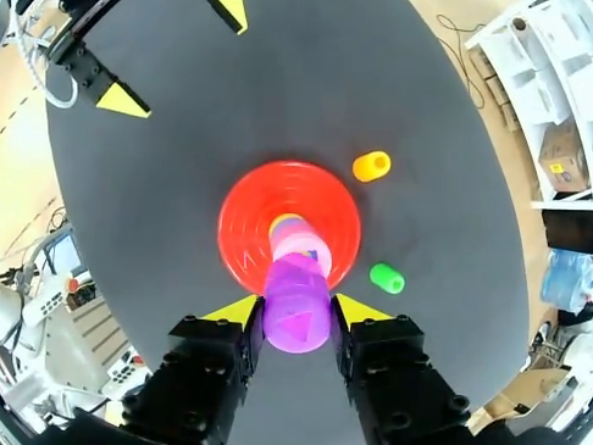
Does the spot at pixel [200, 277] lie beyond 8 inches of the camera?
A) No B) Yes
B)
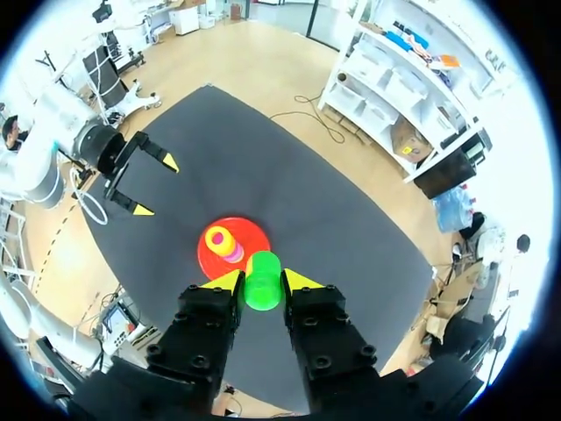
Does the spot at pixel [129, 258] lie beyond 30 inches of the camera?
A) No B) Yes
A)
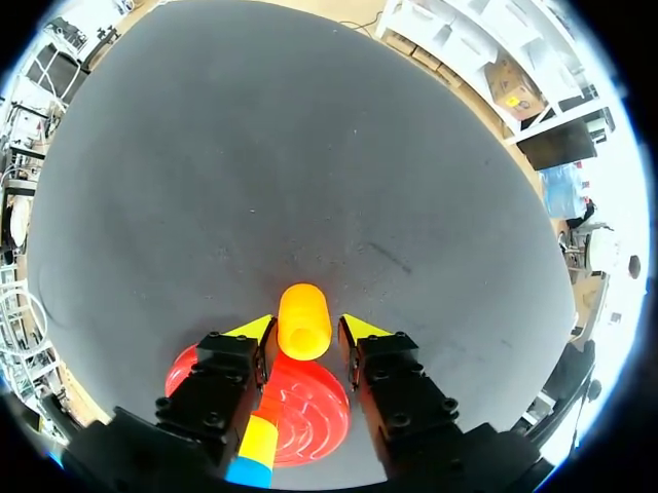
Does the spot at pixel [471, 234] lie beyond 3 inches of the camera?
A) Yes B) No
A)
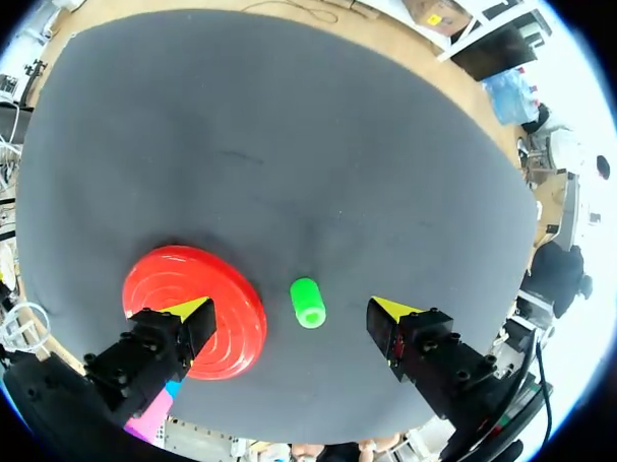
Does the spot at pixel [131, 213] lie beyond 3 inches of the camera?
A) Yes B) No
A)
